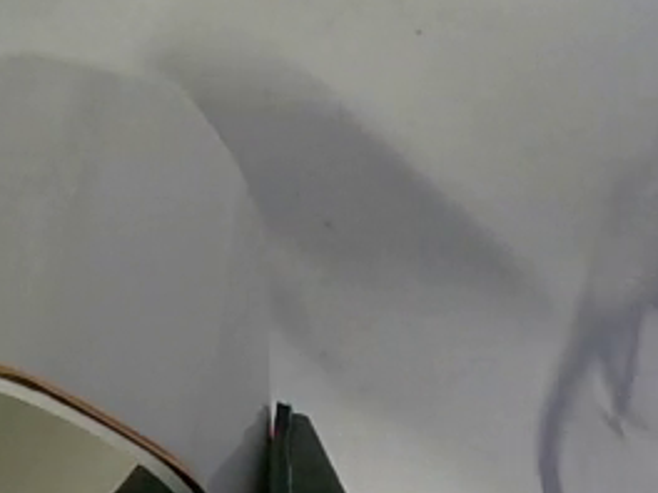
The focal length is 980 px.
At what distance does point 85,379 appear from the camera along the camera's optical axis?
10.0 cm

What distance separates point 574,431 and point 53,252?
0.594 ft

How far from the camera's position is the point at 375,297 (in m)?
0.255

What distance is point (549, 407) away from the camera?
0.258 metres

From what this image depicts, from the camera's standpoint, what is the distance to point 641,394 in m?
0.250

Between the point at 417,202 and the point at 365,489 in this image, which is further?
the point at 365,489

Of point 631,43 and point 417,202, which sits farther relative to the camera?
point 417,202

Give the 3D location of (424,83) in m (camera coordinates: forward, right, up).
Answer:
(0.224, 0.021, 0.036)

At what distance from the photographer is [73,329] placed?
0.347 feet

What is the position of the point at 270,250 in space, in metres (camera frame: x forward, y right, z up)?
(0.256, -0.015, -0.001)

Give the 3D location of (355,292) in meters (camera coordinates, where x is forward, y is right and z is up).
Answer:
(0.256, 0.007, -0.012)

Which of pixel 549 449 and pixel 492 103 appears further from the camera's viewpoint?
pixel 549 449

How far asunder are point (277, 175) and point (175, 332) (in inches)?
5.11

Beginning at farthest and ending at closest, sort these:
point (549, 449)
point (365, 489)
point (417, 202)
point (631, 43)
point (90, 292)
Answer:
point (365, 489) → point (549, 449) → point (417, 202) → point (631, 43) → point (90, 292)

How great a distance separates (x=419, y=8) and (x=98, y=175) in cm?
10.4

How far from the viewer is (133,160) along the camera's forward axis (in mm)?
145

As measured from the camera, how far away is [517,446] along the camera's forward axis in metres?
0.267

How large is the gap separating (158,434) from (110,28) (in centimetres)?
15.5

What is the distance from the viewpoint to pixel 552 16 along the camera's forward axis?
0.210 meters

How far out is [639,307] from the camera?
23.8 cm

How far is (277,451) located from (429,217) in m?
0.125

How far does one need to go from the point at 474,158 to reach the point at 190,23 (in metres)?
0.073

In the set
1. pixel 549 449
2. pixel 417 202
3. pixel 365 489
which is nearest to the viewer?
pixel 417 202
